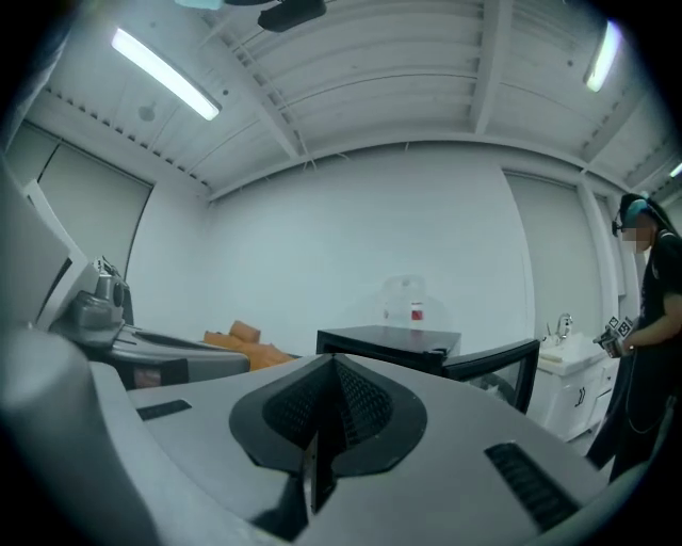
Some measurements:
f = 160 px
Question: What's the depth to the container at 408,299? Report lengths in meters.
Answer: 1.00 m

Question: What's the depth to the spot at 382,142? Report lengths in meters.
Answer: 1.19 m

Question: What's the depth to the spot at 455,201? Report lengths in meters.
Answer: 1.03 m

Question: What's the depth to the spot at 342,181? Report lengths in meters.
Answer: 1.35 m

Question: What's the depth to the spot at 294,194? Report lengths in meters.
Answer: 1.49 m

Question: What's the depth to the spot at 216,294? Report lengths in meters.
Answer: 1.65 m

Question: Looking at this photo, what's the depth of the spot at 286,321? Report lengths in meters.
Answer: 1.34 m

